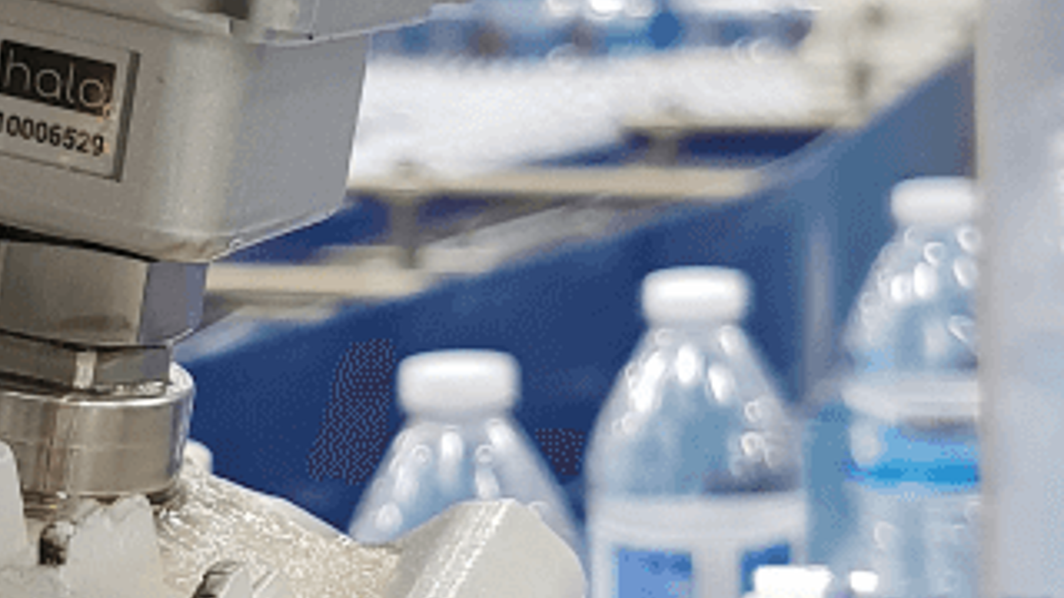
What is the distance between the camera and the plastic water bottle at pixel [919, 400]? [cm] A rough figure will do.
Depth: 151 centimetres.

